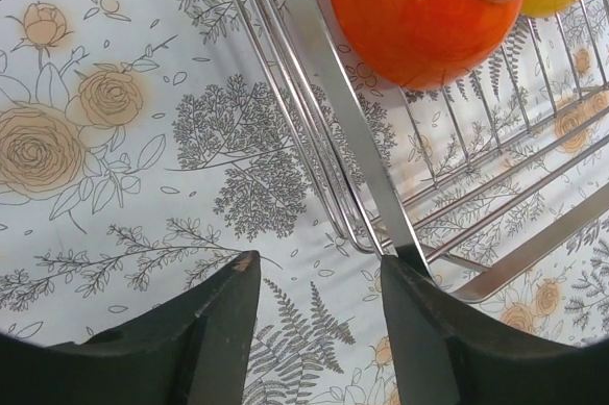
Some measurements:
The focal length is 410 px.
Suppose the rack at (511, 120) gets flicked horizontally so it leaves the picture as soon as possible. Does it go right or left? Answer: Right.
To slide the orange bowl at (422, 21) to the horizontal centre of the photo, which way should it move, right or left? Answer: Left.
